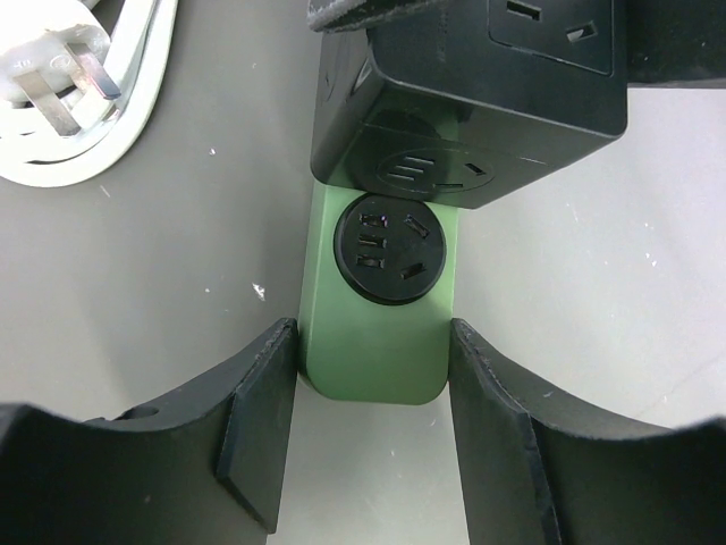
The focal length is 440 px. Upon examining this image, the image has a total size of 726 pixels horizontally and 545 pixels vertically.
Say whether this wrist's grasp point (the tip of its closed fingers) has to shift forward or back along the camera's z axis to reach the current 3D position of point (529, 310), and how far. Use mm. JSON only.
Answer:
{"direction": "forward", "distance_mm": 37}

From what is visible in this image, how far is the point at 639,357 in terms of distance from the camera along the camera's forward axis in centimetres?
20.1

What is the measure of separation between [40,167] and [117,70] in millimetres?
37

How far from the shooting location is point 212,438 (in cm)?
6.9

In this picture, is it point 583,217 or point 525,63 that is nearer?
point 525,63

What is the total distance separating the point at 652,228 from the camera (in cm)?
21.4

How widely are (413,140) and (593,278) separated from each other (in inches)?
5.49

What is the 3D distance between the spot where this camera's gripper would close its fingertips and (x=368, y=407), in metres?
0.031

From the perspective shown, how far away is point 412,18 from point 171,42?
113 millimetres

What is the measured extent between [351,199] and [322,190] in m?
0.010

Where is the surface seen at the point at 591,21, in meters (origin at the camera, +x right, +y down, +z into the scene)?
(0.047, -0.054, 0.093)

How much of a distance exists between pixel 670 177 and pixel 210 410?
0.243 m

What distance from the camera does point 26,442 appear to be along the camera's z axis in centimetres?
3.7

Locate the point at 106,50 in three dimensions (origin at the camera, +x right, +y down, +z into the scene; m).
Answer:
(-0.078, -0.066, 0.130)

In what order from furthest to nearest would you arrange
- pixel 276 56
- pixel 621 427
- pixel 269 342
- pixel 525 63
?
pixel 276 56
pixel 269 342
pixel 525 63
pixel 621 427

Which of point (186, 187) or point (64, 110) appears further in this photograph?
point (186, 187)

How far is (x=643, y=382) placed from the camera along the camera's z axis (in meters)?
0.200

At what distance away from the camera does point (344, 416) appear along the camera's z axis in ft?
0.517

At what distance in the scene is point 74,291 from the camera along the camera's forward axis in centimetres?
13.7

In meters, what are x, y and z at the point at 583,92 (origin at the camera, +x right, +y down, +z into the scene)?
(0.044, -0.037, 0.090)

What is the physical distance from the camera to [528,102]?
3.38 inches

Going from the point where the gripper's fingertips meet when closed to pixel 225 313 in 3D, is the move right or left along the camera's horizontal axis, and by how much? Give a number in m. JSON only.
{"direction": "left", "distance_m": 0.049}

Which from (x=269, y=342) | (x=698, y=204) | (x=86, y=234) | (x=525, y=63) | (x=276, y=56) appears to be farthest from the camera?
(x=698, y=204)

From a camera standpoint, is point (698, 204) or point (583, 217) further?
point (698, 204)

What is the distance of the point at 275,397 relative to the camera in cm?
11.1

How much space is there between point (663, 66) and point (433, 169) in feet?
0.184

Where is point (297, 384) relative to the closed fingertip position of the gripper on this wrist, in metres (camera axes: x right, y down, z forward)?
(-0.026, 0.019, 0.005)
